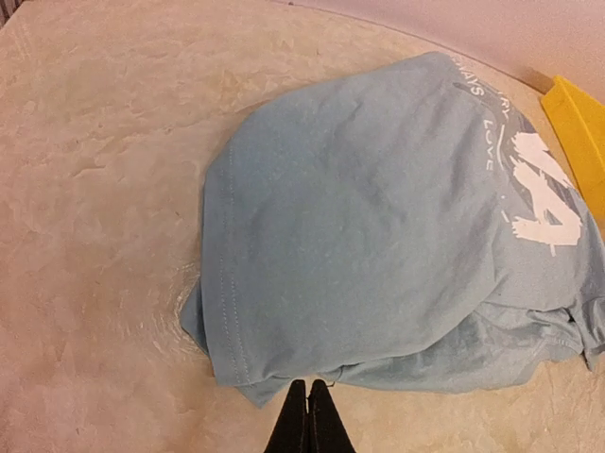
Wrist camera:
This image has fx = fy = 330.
From the viewpoint of this photo, point column 198, row 209 is 223 mm away.
Out of point column 274, row 289 and point column 575, row 96, closest to the camera is point column 274, row 289.
Measured from the camera, the closer of point column 31, row 227 and point column 492, row 190 is point column 31, row 227.
The depth of point column 287, row 222 is 221 mm.
Measured point to point, point column 31, row 227 and point column 575, row 96 are 765 mm apart.
The estimated depth of point column 283, row 304 from the camera is 198 mm.
